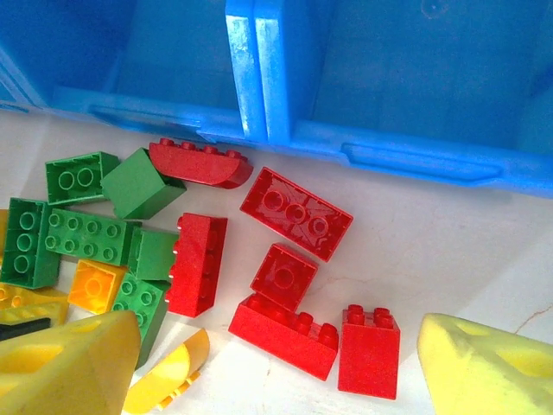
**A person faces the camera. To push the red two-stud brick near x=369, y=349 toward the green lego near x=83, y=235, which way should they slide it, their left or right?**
right

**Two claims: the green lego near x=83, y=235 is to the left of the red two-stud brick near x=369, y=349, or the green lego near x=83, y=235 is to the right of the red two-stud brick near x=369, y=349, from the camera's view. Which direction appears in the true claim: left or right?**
left

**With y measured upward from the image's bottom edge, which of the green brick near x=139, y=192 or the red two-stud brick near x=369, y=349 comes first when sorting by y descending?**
the green brick

